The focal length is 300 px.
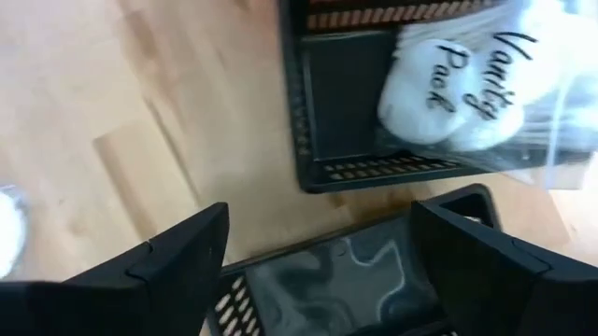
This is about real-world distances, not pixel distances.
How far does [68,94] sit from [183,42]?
0.081 m

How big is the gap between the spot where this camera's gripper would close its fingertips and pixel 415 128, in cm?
9.3

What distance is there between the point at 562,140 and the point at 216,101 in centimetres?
19.0

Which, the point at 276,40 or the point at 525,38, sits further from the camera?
the point at 276,40

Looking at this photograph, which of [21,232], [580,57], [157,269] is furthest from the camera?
[21,232]

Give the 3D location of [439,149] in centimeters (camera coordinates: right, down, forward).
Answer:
(7.7, -0.9, 16.5)

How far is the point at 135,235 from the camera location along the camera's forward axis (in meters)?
0.197

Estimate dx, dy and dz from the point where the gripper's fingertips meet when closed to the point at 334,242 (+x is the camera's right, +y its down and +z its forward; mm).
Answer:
(13, 31, 91)

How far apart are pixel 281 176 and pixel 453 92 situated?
111 mm

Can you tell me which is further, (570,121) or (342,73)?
(342,73)

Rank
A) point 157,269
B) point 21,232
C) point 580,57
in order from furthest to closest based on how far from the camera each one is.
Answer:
1. point 21,232
2. point 580,57
3. point 157,269

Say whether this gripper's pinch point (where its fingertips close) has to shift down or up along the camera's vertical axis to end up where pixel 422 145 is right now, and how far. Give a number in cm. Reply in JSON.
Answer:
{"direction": "up", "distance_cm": 3.0}

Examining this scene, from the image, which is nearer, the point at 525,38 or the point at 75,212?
the point at 525,38

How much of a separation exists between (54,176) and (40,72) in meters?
0.068

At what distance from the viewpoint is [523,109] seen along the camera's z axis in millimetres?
144

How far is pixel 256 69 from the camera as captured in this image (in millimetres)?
201

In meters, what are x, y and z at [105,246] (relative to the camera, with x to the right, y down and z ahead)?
(-0.125, 0.052, 0.196)

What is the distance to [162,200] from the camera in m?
0.198

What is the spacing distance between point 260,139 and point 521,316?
0.164m

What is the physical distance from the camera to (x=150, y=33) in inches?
7.78

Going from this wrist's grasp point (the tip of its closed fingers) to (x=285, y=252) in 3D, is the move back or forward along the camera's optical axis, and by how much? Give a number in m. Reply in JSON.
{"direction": "forward", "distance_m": 0.059}

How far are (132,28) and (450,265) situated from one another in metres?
0.221

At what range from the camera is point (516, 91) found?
142 mm

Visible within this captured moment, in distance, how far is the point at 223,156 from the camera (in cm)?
20.0

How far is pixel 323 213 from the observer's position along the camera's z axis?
0.668 feet

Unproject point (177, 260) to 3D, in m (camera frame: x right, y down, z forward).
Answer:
(-0.027, 0.021, 0.069)

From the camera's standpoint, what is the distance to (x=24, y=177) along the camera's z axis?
0.635 ft
